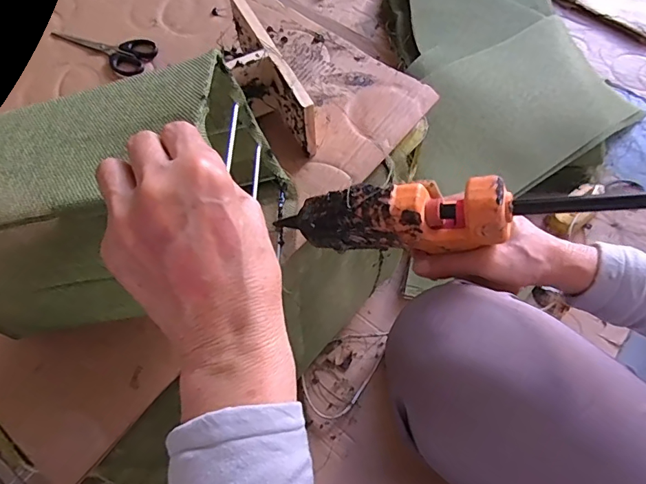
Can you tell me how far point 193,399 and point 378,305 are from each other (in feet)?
2.008

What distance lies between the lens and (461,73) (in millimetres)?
895

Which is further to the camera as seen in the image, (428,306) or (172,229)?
(428,306)

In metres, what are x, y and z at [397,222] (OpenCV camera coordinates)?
(0.053, -0.014, 0.320)

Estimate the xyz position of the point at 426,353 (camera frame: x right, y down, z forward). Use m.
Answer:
(0.065, 0.069, 0.281)

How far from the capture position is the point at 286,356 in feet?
0.702

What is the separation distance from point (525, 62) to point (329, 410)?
77.7 cm

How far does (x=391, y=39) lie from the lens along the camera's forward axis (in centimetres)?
103.4

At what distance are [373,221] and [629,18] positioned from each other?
1.152 m

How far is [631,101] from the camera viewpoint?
0.972m

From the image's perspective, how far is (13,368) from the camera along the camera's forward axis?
0.405 metres

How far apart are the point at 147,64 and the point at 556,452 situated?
598 millimetres

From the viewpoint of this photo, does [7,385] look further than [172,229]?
Yes

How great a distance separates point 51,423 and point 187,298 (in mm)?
289

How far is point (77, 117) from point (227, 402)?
0.797ft

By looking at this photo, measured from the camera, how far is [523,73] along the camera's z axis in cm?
91.0

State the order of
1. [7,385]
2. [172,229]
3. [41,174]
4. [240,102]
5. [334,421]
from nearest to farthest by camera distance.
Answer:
1. [172,229]
2. [41,174]
3. [240,102]
4. [7,385]
5. [334,421]

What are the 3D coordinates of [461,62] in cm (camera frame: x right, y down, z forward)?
(27.7, -35.7, 90.4)

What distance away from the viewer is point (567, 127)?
33.89 inches

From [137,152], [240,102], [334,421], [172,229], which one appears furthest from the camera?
[334,421]

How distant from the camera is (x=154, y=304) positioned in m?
0.207

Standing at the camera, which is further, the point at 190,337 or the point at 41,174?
the point at 41,174

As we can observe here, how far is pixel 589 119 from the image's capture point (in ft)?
2.857
